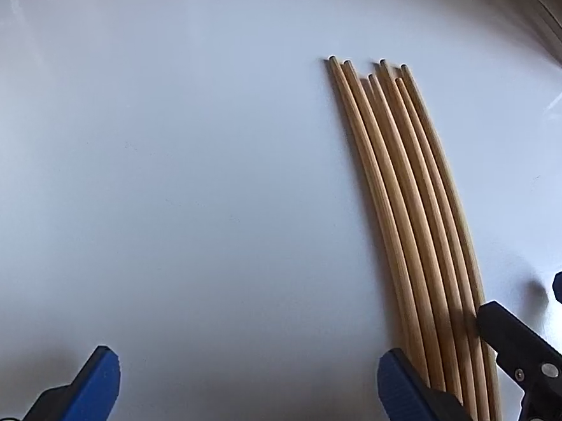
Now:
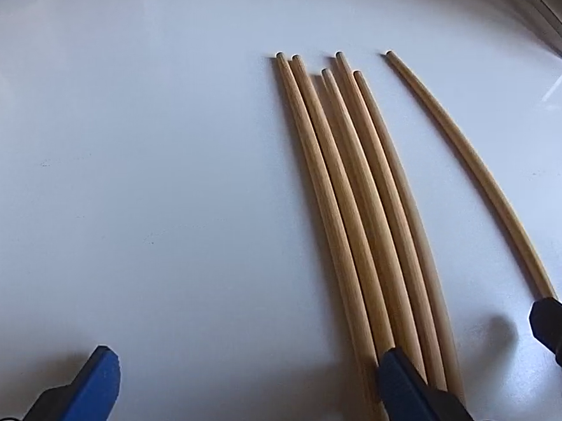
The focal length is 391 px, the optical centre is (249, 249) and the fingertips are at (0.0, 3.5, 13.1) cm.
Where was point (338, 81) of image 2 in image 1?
[382, 86]
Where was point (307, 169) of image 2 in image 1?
[362, 166]
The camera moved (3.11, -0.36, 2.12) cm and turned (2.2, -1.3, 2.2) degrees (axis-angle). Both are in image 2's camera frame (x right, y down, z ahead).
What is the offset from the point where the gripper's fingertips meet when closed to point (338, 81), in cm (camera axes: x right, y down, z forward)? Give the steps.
Match in image 1: (382, 86)
Lens distortion: too large to triangulate
Depth by eye ≈ 17.2 cm
Right of the camera ≈ 4.2 cm
Down from the camera ≈ -8.0 cm
Offset = (right, down, depth) - fingertips = (4.2, -8.0, 17.2) - (0.0, 3.5, 13.1) = (4.2, -11.5, 4.1) cm
If I closed now, would that point be between the fingertips? no
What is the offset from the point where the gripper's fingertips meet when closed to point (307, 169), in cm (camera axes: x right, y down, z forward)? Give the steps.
Match in image 1: (362, 166)
Lens distortion: too large to triangulate
Depth by eye ≈ 15.2 cm
Right of the camera = (x - centre x) × depth / focal length = (307 - 249) × 15.2 / 391 = 2.3 cm
Down from the camera = (y - centre y) × depth / focal length = (169 - 249) × 15.2 / 391 = -3.1 cm
Offset = (right, down, depth) - fingertips = (2.3, -3.1, 15.2) - (0.0, 3.5, 13.1) = (2.3, -6.6, 2.1) cm
If I closed now, would that point be between the fingertips? no
